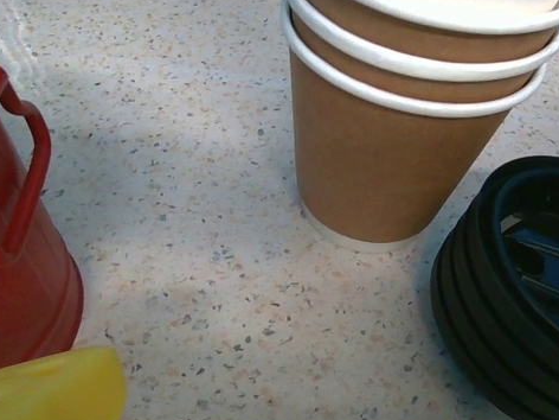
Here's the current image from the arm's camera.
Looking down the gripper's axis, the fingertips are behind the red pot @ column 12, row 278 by 3 cm.
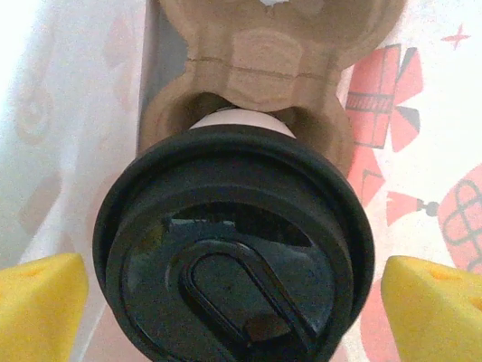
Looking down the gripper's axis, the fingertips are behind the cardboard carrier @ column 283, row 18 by 11 cm.
